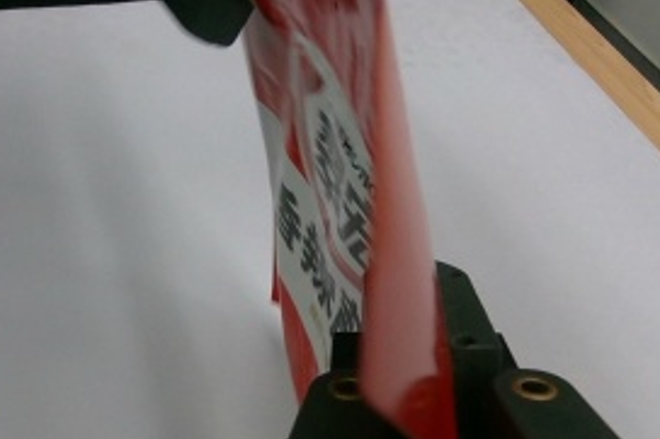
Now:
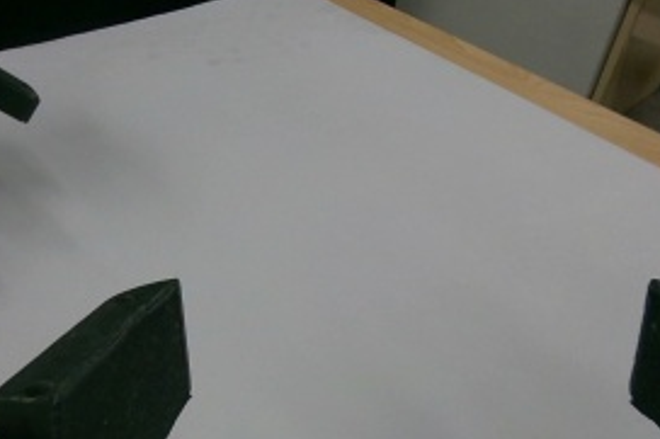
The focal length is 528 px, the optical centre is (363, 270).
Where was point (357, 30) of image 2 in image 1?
[542, 52]
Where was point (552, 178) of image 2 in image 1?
out of view
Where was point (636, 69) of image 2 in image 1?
out of view
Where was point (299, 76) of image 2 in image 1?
[466, 102]
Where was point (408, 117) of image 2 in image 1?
[567, 188]
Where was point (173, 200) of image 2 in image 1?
hidden
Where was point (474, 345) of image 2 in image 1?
out of view
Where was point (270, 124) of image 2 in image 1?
[421, 159]
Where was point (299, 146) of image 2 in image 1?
[444, 196]
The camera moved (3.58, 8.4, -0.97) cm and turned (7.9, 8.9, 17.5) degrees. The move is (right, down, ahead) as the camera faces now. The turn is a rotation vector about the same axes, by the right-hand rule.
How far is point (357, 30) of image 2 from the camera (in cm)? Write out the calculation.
Match in image 1: (542, 52)
Lens distortion: small
Corrected for the turn = (542, 52) rotated by (-7.9, -8.9, -17.5) degrees = (393, 109)
Disparity in y = 109 - 30 = 79 px
Pixels from centre = 109 - 270 = -161 px
Depth = (focal length * move down - pixels from centre * move ahead) / disparity = (528 * 8.4 - (-161) * (-0.97)) / 79 = (4435.2 - 156.17) / 79 = 4279.03 / 79 = 54.2 cm
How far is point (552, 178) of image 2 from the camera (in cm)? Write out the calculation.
Match in image 1: out of view, so can't triangulate
Estimated depth: about 38.2 cm
